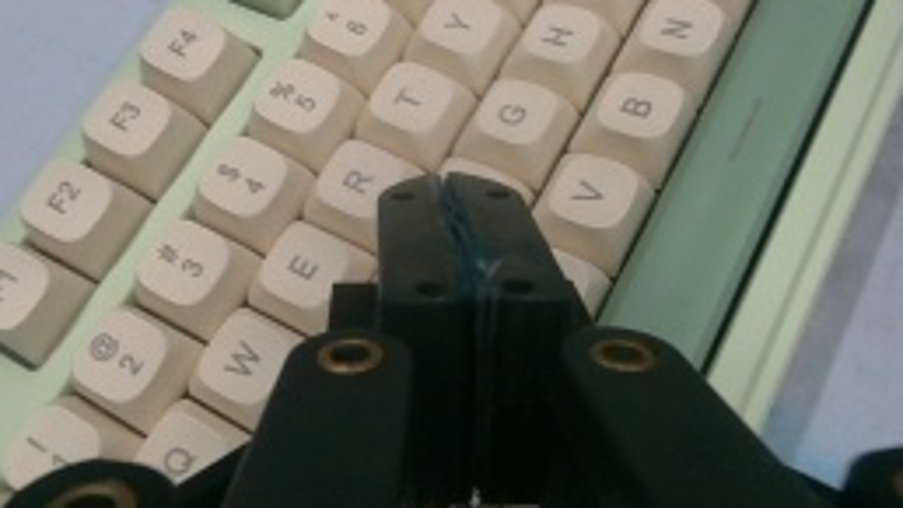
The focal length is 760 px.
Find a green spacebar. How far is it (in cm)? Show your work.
Position in the image: (677, 282)
Edge pixels: (722, 78), (811, 119)
Apparent size = sqrt((811 - 722)^2 + (119 - 78)^2) = 98 px
Actual size ≈ 1.6 cm
Distance from the camera = focal length * actual size / apparent size = 760 * 1.6 / 98 = 12.4 cm
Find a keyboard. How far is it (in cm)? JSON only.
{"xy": [621, 40], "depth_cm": 14.4}
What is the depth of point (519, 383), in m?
0.09
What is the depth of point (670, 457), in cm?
6.4
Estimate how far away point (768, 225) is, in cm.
13.0
